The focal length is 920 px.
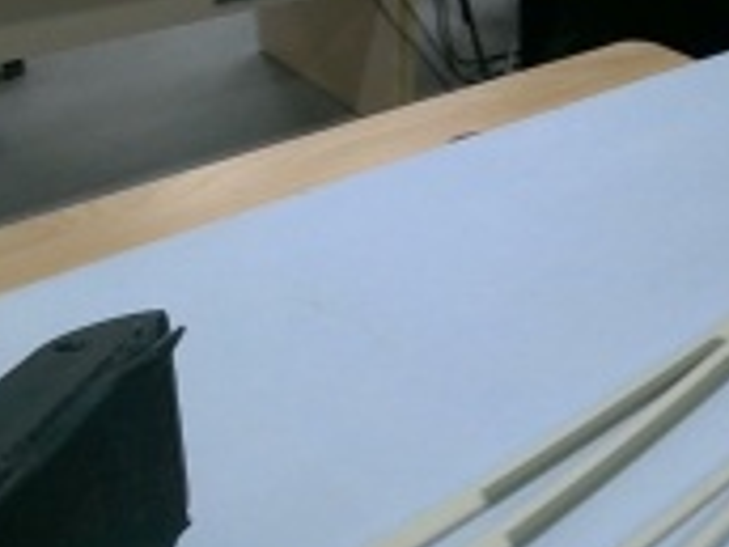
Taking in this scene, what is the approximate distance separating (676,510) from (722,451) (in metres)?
0.042

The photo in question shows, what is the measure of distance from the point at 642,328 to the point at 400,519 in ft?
0.518

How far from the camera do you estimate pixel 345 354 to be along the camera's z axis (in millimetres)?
410

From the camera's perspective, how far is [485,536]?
1.054 ft

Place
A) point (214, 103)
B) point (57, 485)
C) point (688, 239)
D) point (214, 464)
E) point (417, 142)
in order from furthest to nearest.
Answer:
point (214, 103) → point (417, 142) → point (688, 239) → point (214, 464) → point (57, 485)

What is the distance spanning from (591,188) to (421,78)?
4.597ft

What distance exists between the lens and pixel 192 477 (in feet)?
1.160

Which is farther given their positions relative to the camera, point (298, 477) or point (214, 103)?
point (214, 103)

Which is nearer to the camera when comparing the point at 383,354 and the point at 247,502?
the point at 247,502

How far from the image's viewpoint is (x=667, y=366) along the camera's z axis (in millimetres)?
390

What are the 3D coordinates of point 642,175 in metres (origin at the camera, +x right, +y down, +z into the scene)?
(0.167, -0.058, 0.535)

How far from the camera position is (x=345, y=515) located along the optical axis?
0.335m

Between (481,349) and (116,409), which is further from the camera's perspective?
(481,349)

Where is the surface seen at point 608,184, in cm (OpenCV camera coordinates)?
(14.5, -5.2, 53.0)

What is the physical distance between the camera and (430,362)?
0.404 meters

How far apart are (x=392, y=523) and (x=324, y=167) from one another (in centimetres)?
30.4

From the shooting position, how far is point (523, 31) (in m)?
1.659

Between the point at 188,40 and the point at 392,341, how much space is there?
2055 millimetres

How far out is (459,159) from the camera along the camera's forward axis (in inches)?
21.85

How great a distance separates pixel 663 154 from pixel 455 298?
20.4cm

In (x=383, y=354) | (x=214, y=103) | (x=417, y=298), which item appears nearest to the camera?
(x=383, y=354)

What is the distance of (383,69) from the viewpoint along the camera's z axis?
1.860 m

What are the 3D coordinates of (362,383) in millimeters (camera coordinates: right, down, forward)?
(1, 47, 393)
